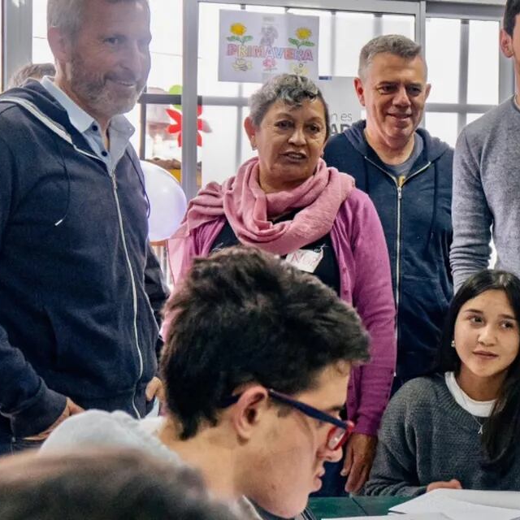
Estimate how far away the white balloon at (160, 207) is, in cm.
317.4
